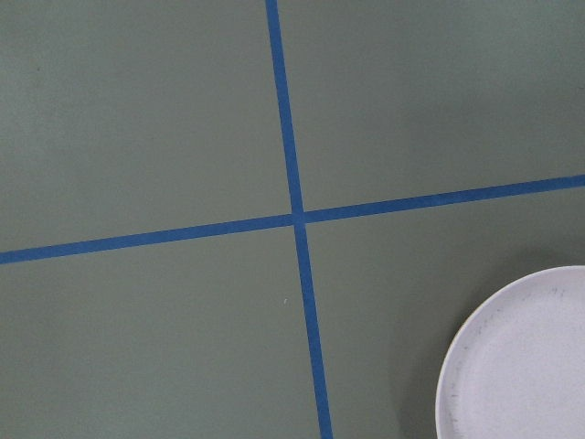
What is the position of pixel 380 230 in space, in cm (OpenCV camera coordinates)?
(7.5, 0.7, 36.2)

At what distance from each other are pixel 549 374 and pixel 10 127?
0.503m

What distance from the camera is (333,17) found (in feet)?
1.217

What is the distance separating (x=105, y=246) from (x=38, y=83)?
155mm

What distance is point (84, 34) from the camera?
1.217 feet

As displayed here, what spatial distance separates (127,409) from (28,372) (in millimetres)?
90

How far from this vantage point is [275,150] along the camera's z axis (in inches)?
14.39

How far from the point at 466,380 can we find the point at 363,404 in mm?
87

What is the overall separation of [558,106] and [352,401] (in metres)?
0.308

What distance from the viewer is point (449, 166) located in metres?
0.364

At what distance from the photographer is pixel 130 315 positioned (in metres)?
0.359

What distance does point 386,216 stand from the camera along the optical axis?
0.363m

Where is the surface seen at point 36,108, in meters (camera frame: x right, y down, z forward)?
(-0.223, -0.099, 0.368)

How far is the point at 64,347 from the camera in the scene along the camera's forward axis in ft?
1.175

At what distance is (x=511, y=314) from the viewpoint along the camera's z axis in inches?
13.66

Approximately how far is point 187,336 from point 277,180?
0.152 m

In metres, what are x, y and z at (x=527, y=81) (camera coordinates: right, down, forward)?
(0.203, -0.121, 0.367)

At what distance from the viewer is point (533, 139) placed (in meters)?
0.365
